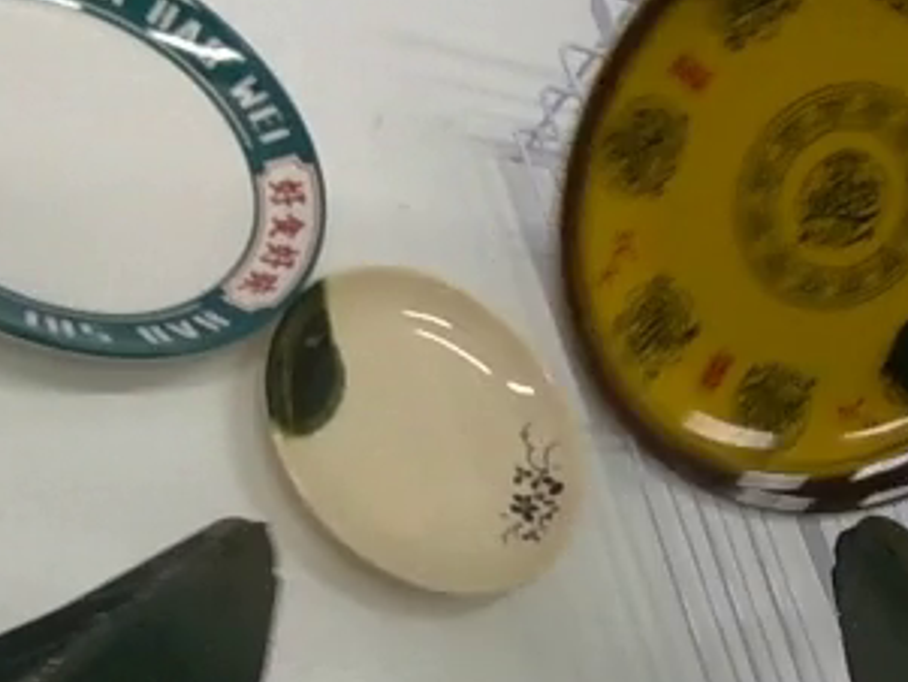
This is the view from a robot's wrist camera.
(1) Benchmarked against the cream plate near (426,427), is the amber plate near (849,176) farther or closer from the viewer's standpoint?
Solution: Closer.
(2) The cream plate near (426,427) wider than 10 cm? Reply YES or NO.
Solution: YES.
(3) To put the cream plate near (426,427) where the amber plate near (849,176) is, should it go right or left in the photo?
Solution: Right.
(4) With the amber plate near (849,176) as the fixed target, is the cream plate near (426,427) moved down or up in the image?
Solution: Up.
